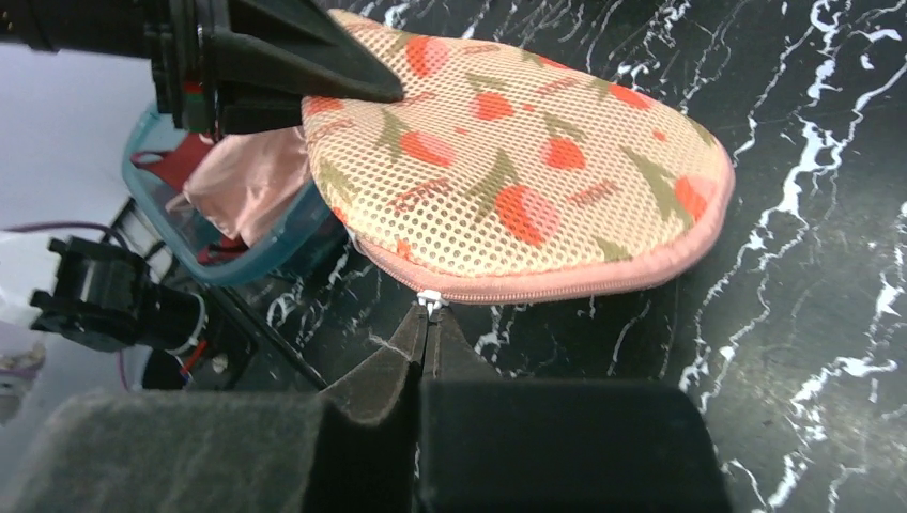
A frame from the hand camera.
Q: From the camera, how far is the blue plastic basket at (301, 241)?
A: 0.367m
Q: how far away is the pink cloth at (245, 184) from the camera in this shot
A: 0.456m
